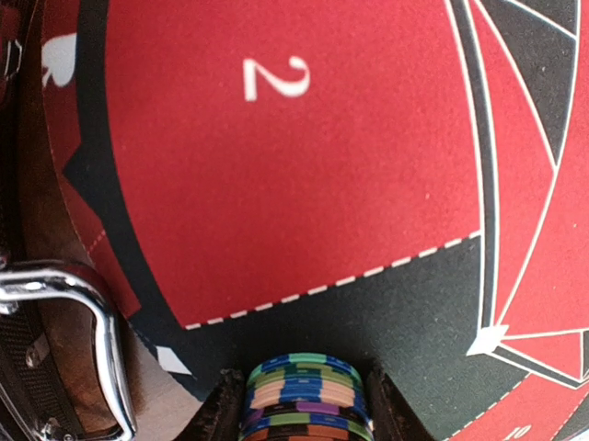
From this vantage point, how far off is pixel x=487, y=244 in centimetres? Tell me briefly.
Roughly 7.5 centimeters.
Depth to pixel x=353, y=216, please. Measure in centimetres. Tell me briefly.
Roughly 7.1 centimeters from the viewpoint.
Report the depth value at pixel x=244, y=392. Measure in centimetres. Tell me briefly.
About 8.5 centimeters from the camera.
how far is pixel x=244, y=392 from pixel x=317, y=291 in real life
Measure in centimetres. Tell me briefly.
Straight line: 4.1 centimeters.
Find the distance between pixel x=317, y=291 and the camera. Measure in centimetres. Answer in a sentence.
I'd estimate 7.9 centimeters.
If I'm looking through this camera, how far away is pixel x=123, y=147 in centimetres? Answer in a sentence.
I'd estimate 6.3 centimeters.
